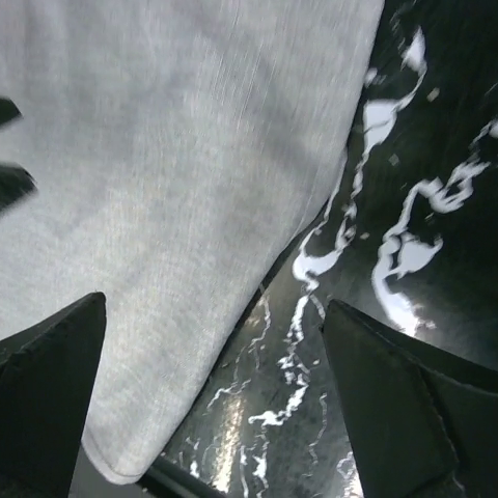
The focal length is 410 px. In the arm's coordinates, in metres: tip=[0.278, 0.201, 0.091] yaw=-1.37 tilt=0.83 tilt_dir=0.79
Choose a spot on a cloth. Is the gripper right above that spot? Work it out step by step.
Cloth: at (180, 137)
Going straight down, the gripper lands at: (289, 263)
Offset right in the image ≈ -0.066 m
Offset up in the image ≈ 0.067 m
Image right, in the arm's axes = (cos(yaw), sin(yaw)) = (cos(-1.37), sin(-1.37)) = (0.199, -0.980)
Image up, in the arm's axes = (-sin(yaw), cos(yaw)) = (0.980, 0.199)
Move = offset right × image right + offset up × image up = -0.066 × (0.199, -0.980) + 0.067 × (0.980, 0.199) = (0.053, 0.078) m
Goal = tip + move = (0.278, 0.201) + (0.053, 0.078) = (0.331, 0.279) m
Distance to move = √(0.053² + 0.078²) = 0.094 m
Lined up (within 0.02 m)? 0.094 ≥ 0.02, so no
